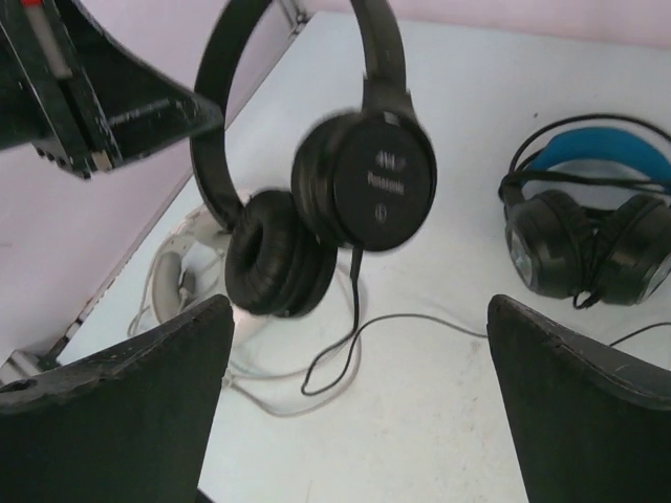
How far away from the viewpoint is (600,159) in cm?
48.6

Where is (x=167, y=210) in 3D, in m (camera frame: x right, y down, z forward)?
(-0.258, -0.064, 0.708)

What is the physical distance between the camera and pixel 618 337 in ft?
1.332

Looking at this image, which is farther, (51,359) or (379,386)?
(51,359)

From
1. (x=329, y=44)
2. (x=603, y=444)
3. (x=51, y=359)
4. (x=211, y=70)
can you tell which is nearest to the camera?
(x=603, y=444)

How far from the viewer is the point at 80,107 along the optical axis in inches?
8.67

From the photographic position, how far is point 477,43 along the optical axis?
0.636 meters

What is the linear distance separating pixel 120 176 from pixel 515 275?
589 millimetres

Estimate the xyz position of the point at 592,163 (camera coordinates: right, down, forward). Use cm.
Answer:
(29.1, -9.9, 49.3)

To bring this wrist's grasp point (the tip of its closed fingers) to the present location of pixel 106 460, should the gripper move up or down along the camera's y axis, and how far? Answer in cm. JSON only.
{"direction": "down", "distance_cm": 1.8}

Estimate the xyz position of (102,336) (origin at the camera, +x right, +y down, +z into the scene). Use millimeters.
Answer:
(-319, 117, 633)

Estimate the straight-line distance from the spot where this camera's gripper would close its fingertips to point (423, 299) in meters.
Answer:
0.356

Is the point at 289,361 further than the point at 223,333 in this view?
Yes

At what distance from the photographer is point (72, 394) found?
0.075 metres

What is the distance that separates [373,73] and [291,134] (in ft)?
1.606

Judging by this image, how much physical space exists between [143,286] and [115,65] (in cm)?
45.8

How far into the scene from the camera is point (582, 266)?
36.9 centimetres

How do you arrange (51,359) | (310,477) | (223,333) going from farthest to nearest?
(51,359) → (310,477) → (223,333)

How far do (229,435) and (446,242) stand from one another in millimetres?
323

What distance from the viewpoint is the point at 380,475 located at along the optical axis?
42.8 centimetres

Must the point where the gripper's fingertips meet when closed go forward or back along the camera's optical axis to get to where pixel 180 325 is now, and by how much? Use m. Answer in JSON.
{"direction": "back", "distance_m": 0.033}

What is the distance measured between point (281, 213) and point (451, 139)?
0.408 meters

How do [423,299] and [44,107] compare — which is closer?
[44,107]

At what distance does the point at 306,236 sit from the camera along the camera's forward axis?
0.227 m

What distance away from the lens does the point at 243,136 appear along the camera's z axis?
72.1cm

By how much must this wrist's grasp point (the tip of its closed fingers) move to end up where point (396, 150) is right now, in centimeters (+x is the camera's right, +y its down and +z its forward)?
(2.0, -6.4, 5.4)

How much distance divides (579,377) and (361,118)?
0.471ft
